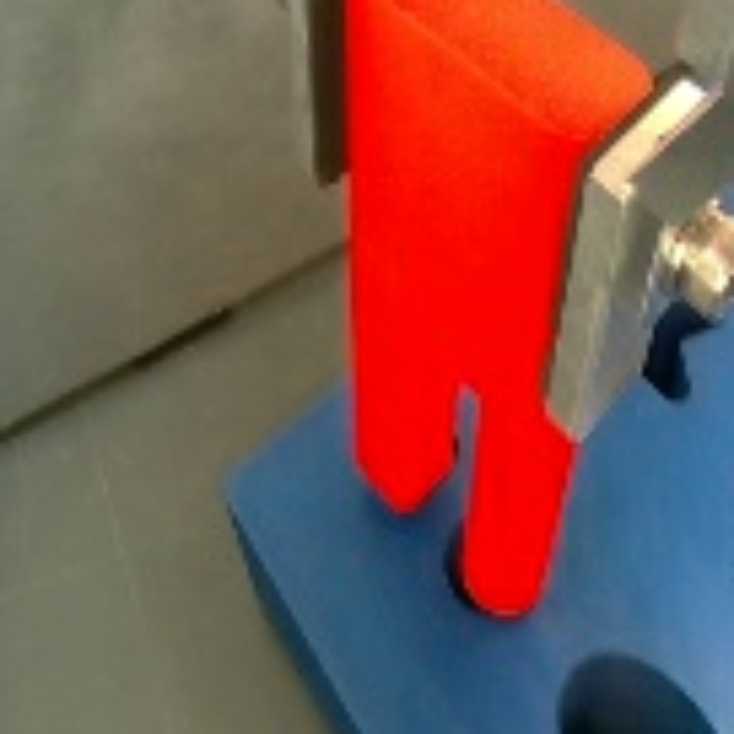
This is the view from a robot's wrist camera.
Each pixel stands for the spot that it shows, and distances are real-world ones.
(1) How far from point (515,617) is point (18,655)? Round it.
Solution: Roughly 0.16 m in a straight line.
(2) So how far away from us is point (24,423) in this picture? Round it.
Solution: Around 0.31 m.
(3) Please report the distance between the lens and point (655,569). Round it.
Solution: That's 0.20 m.
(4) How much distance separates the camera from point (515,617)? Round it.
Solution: Around 0.20 m.
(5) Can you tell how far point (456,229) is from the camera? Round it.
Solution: The depth is 0.14 m.
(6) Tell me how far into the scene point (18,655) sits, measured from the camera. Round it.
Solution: 0.26 m from the camera.
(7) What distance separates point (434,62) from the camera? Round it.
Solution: 0.13 m or so.
